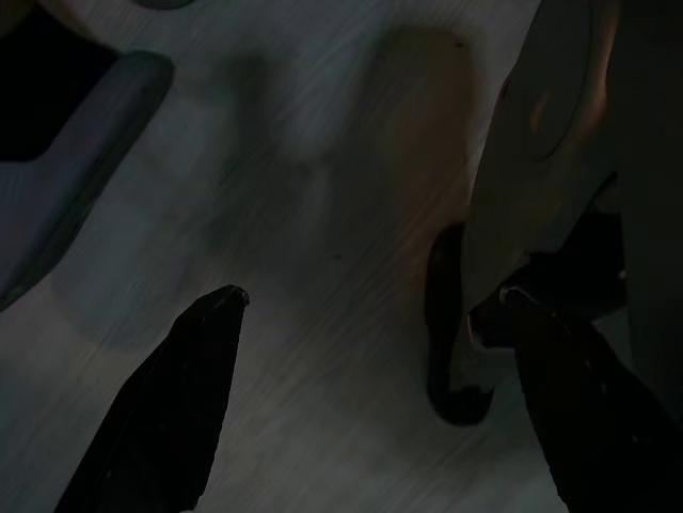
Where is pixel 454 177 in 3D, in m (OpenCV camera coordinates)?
(0.109, -0.077, 0.431)

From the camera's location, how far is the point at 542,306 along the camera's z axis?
0.093 metres

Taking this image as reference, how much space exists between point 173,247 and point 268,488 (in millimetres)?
282

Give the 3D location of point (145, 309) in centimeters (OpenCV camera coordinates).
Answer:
(-20.9, 5.7, 45.8)

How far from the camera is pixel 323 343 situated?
0.457 m

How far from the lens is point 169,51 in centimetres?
41.4

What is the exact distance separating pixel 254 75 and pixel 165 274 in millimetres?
221

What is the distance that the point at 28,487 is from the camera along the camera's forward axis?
1.589ft

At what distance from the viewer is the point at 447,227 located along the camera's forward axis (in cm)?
43.9

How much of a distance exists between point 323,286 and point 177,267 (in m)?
0.154

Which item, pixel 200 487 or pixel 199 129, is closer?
pixel 200 487

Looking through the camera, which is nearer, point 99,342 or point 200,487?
point 200,487

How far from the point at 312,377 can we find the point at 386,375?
0.079 m

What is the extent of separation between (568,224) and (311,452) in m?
0.402

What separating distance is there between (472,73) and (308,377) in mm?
347

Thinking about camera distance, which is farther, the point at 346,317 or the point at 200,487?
the point at 346,317

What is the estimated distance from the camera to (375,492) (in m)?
0.476

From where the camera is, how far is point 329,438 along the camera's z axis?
468 mm

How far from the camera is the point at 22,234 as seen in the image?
1.196 ft

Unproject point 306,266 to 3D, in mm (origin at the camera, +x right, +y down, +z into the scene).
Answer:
(-38, 12, 450)

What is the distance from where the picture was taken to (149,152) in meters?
0.432
